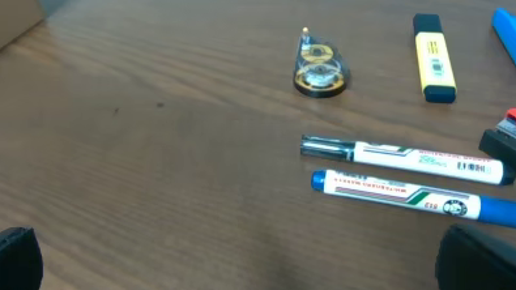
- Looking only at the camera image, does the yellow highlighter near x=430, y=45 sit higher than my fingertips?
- Yes
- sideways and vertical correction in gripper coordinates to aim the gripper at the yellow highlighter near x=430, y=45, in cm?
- Right by 17.4 cm, down by 3.9 cm
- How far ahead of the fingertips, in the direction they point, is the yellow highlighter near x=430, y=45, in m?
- About 0.295 m
